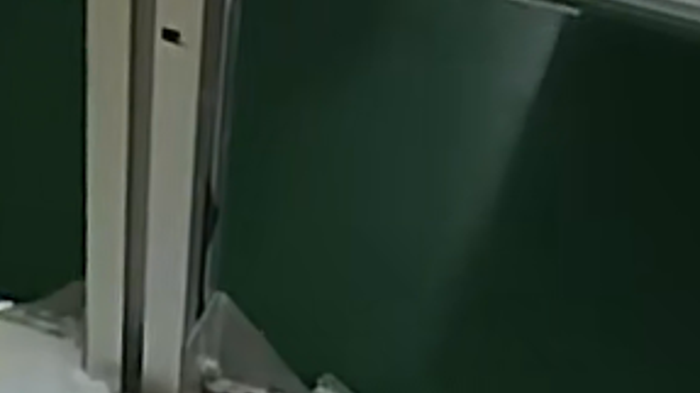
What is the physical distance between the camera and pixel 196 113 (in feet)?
1.570

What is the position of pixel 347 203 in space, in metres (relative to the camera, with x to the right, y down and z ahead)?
(-0.001, 0.004, 0.786)

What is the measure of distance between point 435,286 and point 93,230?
0.846 feet

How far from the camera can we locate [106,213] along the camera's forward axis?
0.515 m

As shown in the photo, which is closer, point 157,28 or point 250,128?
point 157,28

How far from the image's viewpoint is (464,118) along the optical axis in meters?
0.842

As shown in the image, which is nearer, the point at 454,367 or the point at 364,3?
the point at 454,367

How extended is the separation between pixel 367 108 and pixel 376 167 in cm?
4.9

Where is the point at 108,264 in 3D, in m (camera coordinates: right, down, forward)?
(-0.090, 0.025, 0.528)

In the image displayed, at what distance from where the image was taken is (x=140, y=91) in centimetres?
47.8

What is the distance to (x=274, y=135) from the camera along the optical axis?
811 mm

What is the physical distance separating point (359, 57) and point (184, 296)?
36.5 cm

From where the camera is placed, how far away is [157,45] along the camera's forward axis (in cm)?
46.5

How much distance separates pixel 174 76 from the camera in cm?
47.0

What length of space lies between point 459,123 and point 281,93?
106 millimetres

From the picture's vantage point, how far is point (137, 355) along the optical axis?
1.808 feet

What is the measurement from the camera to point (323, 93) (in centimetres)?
84.6

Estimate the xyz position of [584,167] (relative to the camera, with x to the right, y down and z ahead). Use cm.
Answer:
(12.5, -1.6, 76.1)

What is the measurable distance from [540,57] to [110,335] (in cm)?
40.5

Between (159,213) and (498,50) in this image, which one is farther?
(498,50)

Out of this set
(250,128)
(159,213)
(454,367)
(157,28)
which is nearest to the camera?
(157,28)

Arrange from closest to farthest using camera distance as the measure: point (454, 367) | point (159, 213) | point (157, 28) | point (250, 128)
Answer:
point (157, 28)
point (159, 213)
point (454, 367)
point (250, 128)

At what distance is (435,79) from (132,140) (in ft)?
1.291
